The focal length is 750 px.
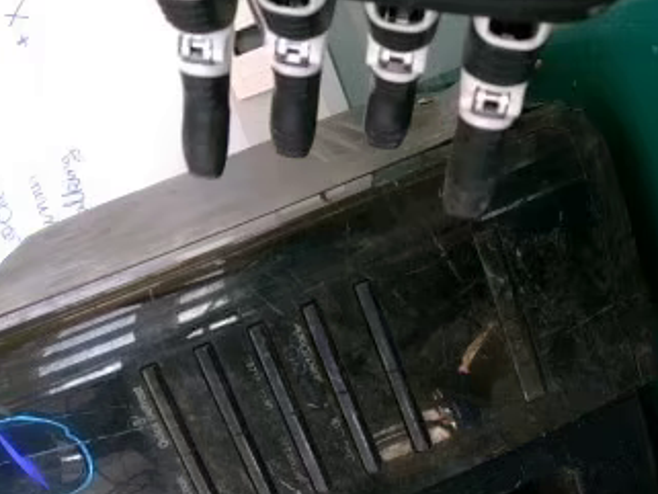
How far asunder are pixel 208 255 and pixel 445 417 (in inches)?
3.63

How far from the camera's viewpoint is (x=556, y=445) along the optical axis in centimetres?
26.4

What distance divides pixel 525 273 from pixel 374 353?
0.06 m

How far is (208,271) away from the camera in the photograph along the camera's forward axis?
0.22 meters

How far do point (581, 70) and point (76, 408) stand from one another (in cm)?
20.8

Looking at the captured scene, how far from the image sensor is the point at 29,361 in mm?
216

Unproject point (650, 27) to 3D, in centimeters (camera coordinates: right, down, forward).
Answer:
(10.1, -6.7, 21.5)

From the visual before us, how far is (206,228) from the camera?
9.60 inches

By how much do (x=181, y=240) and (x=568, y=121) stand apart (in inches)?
5.26

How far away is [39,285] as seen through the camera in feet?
0.80

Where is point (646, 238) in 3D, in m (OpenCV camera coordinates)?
(0.116, -0.001, 0.260)

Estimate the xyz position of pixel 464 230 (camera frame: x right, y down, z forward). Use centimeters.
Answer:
(4.3, -0.5, 23.5)

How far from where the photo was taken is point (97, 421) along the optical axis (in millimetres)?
219

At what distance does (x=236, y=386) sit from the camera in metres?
0.23

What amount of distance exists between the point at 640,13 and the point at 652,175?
57mm

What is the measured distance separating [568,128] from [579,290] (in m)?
0.06

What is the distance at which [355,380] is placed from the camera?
0.23 metres

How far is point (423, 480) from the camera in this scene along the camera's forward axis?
242 mm
